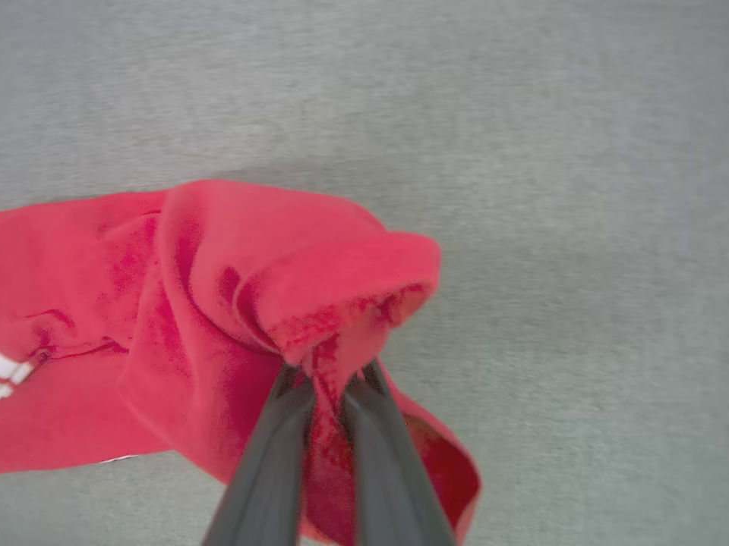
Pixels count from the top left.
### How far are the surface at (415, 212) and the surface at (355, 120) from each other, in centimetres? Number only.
5.4

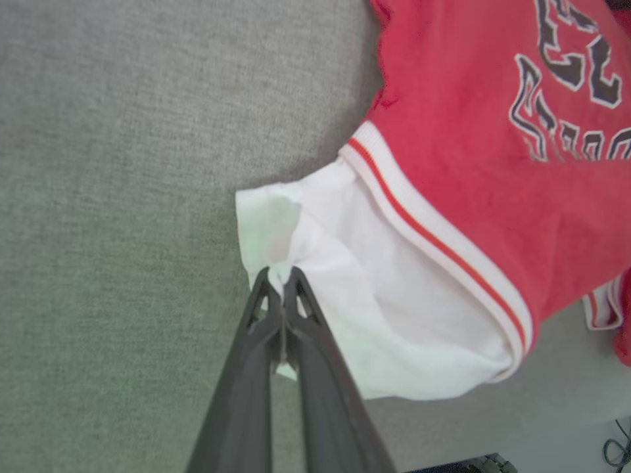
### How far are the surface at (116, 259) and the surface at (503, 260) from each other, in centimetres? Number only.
14.2

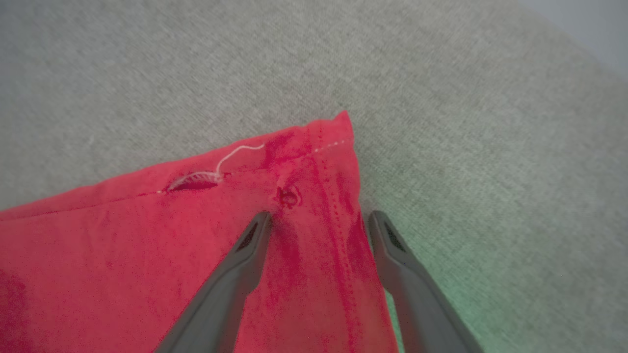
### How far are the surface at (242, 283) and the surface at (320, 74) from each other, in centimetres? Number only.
10.0

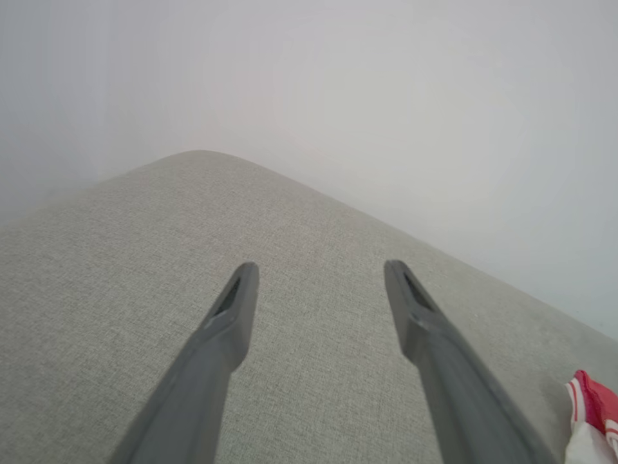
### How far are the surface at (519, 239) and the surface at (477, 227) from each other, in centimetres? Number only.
9.0

